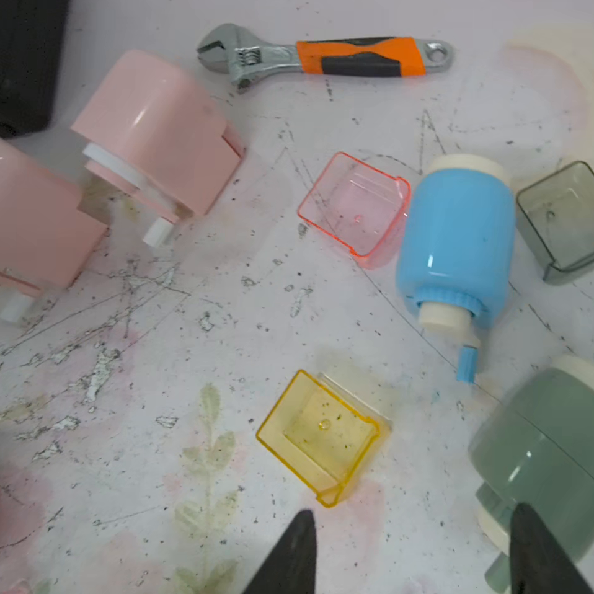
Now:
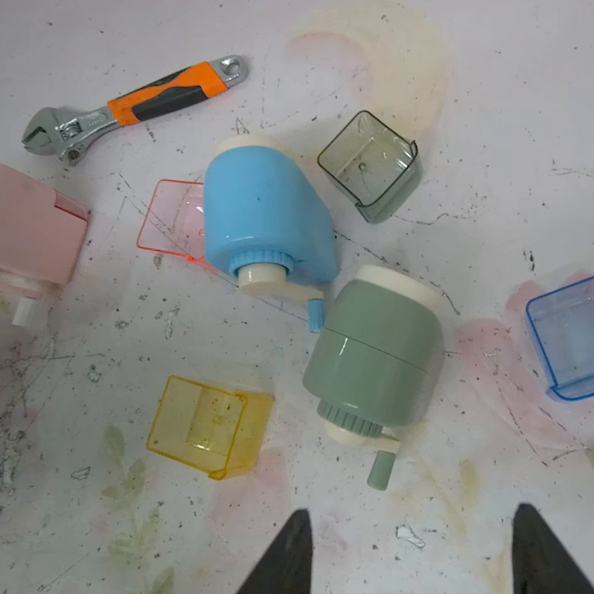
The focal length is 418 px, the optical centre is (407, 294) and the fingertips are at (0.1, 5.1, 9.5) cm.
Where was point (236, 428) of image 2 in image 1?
[359, 455]
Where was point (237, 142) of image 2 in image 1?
[468, 161]
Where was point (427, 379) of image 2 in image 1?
out of view
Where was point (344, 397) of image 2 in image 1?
[520, 496]
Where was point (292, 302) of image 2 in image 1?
[443, 339]
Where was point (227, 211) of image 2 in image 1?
[437, 237]
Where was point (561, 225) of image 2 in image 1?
out of view
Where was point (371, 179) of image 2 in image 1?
[556, 233]
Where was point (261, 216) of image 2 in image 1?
[479, 258]
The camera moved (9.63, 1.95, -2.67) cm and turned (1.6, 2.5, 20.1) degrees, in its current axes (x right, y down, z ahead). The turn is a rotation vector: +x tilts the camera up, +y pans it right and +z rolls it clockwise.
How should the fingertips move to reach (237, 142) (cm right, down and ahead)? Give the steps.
Match in image 1: (468, 161)
Lens distortion: small
Corrected for the turn = (468, 161) rotated by (-1.6, -2.5, -20.1) degrees = (403, 164)
Disparity in x = 403 − 237 = 166 px
Pixels from centre = 403 − 407 = -4 px
Depth = (focal length × move right − pixels from centre × move ahead) / disparity = (418 × 9.63 − (-4) × (-2.67)) / 166 = (4025.34 − 10.68) / 166 = 4014.66 / 166 = 24.2 cm
Right of the camera ≈ -9.8 cm
Down from the camera ≈ -8.2 cm
From the fingertips = (right, down, depth) − fingertips = (-9.8, -8.2, 24.2) − (0.1, 5.1, 9.5) = (-9.9, -13.3, 14.7) cm
If I closed now, would that point be between the fingertips? no
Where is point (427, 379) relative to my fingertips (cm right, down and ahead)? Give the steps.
Match in image 1: out of view, so can't triangulate
Depth ≈ 20.9 cm
Right of the camera ≈ 1.0 cm
Down from the camera ≈ 4.0 cm
From the fingertips = (right, down, depth) − fingertips = (1.0, 4.0, 20.9) − (0.1, 5.1, 9.5) = (0.9, -1.1, 11.4) cm
If I closed now, would that point be between the fingertips? no
